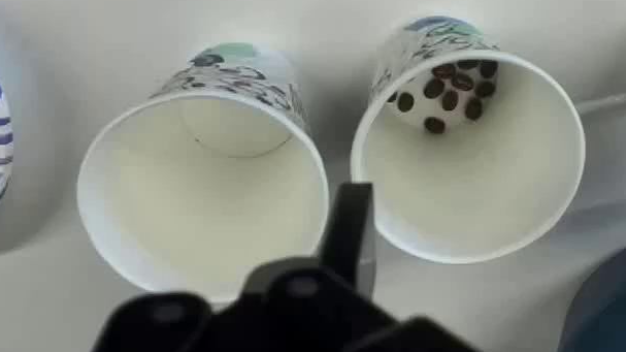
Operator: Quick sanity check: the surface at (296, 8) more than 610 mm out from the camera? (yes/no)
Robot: No.
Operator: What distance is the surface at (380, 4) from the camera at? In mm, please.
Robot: 369
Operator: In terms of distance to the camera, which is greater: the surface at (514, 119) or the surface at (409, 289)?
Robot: surface at (409, 289)
